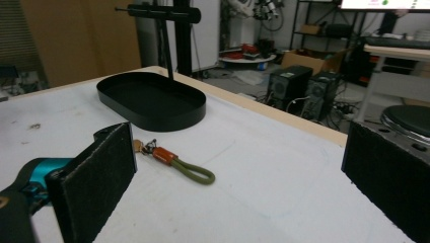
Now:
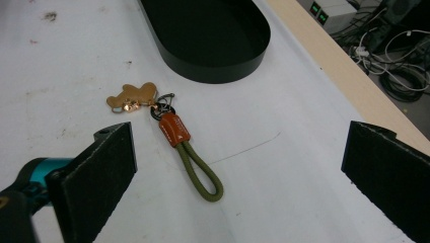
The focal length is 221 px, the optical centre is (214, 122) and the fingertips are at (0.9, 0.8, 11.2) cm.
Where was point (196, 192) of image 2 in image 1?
[195, 183]
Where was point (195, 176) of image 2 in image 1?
[190, 174]
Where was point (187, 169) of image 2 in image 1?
[183, 173]
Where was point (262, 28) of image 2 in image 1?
[197, 97]
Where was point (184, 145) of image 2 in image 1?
[176, 160]
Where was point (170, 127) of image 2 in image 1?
[162, 153]
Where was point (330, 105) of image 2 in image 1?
[258, 121]
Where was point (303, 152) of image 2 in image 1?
[254, 145]
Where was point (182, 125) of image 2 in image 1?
[169, 151]
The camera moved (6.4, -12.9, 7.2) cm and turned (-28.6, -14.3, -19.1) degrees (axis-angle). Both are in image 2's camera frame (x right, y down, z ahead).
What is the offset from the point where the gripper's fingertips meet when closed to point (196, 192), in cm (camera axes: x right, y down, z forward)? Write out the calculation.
In image 1: (195, 183)
Lens distortion: small
Corrected for the turn = (195, 183) rotated by (28.6, 14.3, 19.1) degrees = (250, 72)
Disparity in y = 72 - 192 = -120 px
Pixels from centre = 72 - 122 = -50 px
Depth = (focal length * move down - pixels from centre * move ahead) / disparity = (221 * (-12.9) - (-50) * 7.2) / (-120) = (-2850.9 - (-360)) / (-120) = -2490.9 / (-120) = 20.8 cm
Right of the camera = (x - centre x) * depth / focal length = (196 - 214) * 20.8 / 221 = -1.7 cm
Down from the camera = (y - centre y) * depth / focal length = (192 - 122) * 20.8 / 221 = 6.6 cm
From the fingertips = (right, down, depth) - fingertips = (-1.7, 6.6, 20.8) - (0.9, 0.8, 11.2) = (-2.6, 5.8, 9.6) cm
Would closing now pinch that exact spot? no
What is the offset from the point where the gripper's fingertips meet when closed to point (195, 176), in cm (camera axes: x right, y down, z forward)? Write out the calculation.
In image 1: (190, 174)
Lens distortion: small
Corrected for the turn = (190, 174) rotated by (28.6, 14.3, 19.1) degrees = (249, 61)
Disparity in y = 61 - 176 = -115 px
Pixels from centre = 61 - 122 = -61 px
Depth = (focal length * move down - pixels from centre * move ahead) / disparity = (221 * (-12.9) - (-61) * 7.2) / (-115) = (-2850.9 - (-439.2)) / (-115) = -2411.7 / (-115) = 21.0 cm
Right of the camera = (x - centre x) * depth / focal length = (195 - 214) * 21.0 / 221 = -1.8 cm
Down from the camera = (y - centre y) * depth / focal length = (176 - 122) * 21.0 / 221 = 5.1 cm
From the fingertips = (right, down, depth) - fingertips = (-1.8, 5.1, 21.0) - (0.9, 0.8, 11.2) = (-2.7, 4.3, 9.8) cm
Would closing now pinch that exact spot? no
